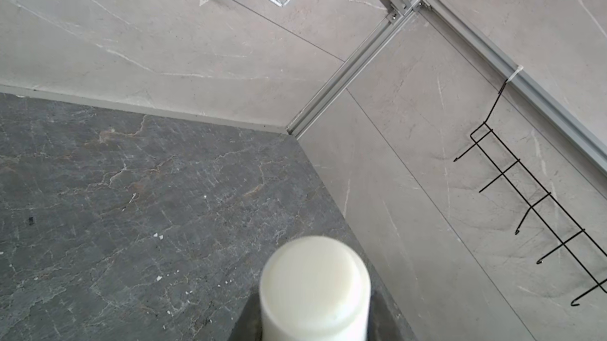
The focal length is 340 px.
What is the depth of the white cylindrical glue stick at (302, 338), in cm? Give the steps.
Real span ≈ 2.1 cm
Edge pixels: (262, 338), (366, 338)
Span in the image = 366 - 262 = 104 px
Depth = focal length × real span / span in the image = 340 × 2.1 / 104 = 6.9 cm
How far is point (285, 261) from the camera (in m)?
0.072
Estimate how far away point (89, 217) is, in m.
0.384
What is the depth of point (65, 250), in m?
0.346
